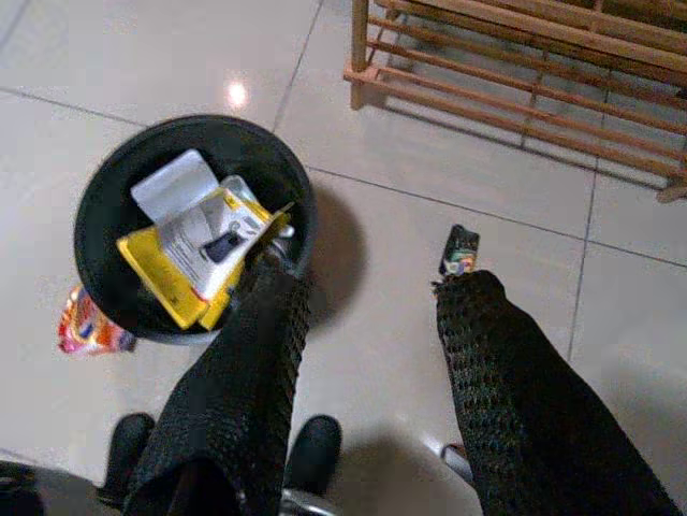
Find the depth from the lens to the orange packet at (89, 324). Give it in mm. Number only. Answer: 649
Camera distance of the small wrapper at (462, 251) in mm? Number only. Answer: 667
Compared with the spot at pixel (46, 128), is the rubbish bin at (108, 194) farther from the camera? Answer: No
